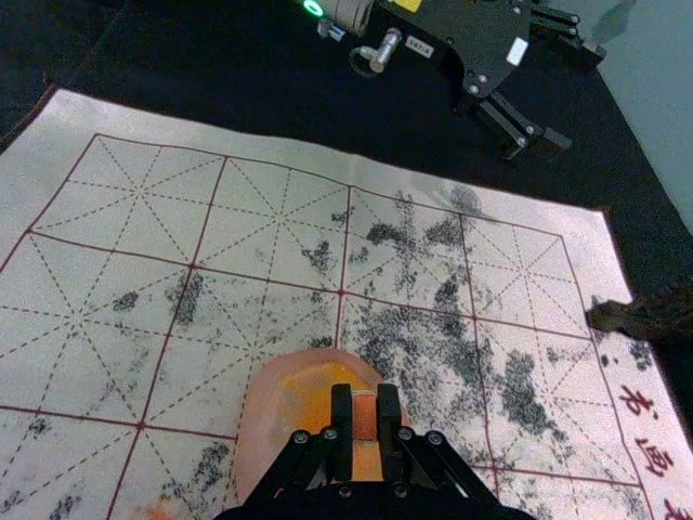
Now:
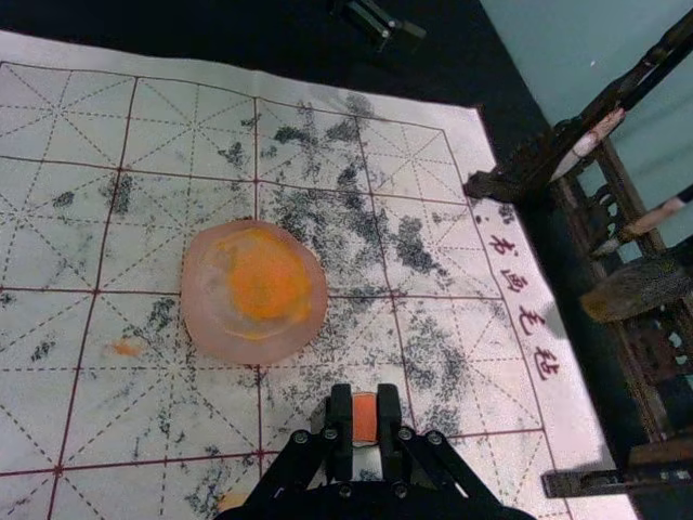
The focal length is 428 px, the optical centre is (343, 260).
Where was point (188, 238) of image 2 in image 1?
[256, 363]
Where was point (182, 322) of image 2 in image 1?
[233, 480]
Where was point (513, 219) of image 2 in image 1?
[650, 364]
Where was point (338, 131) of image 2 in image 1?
[439, 232]
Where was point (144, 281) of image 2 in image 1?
[197, 417]
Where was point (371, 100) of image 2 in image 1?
[479, 194]
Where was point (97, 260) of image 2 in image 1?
[149, 384]
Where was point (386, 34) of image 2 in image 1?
[521, 141]
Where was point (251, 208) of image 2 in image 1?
[332, 327]
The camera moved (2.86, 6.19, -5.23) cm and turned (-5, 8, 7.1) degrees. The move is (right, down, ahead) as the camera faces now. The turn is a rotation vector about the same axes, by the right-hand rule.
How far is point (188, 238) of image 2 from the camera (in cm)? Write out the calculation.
Same point in image 1: (256, 363)
Lens distortion: small
With the camera's turn undone = (256, 363) rotated by (5, -8, -7.1) degrees = (205, 341)
Shift in y = 341 − 238 = 103 px
Pixels from centre = 341 − 260 = 81 px
Depth = (focal length × move down − pixels from centre × move ahead) ÷ shift = (428 × 6.19 − 81 × (-5.23)) ÷ 103 = (2649.32 − (-423.63)) ÷ 103 = 3072.95 ÷ 103 = 29.8 cm
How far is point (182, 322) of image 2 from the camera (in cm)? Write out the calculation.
Same point in image 1: (233, 480)
Lens distortion: small
With the camera's turn undone = (233, 480) rotated by (5, -8, -7.1) degrees = (199, 458)
Shift in y = 458 − 322 = 136 px
Pixels from centre = 458 − 260 = 198 px
Depth = (focal length × move down − pixels from centre × move ahead) ÷ shift = (428 × 6.19 − 198 × (-5.23)) ÷ 136 = (2649.32 − (-1035.54)) ÷ 136 = 3684.86 ÷ 136 = 27.1 cm
